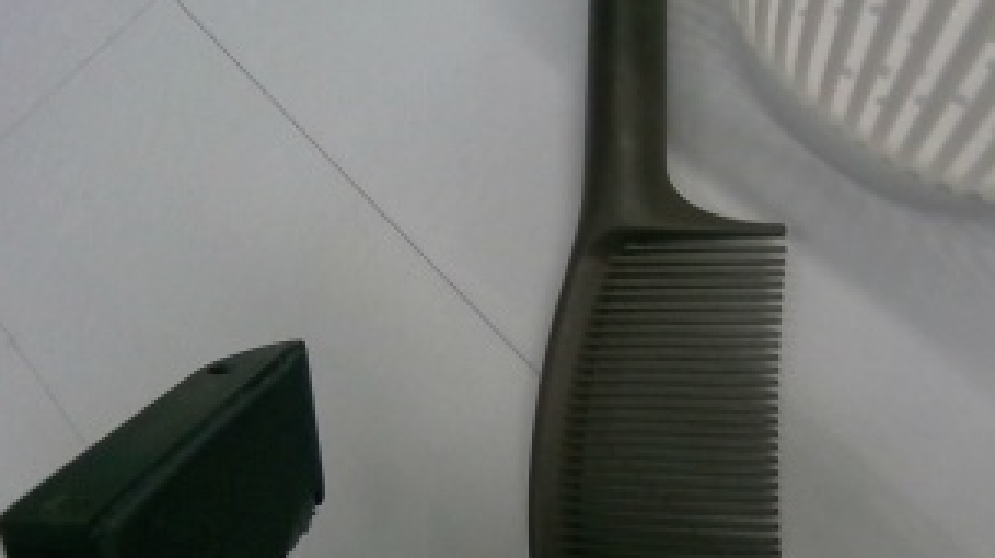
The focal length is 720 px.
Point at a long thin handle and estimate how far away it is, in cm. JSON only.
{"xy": [628, 90], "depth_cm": 16.4}
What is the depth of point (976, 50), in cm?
11.1
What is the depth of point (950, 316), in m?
0.153
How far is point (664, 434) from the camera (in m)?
0.152
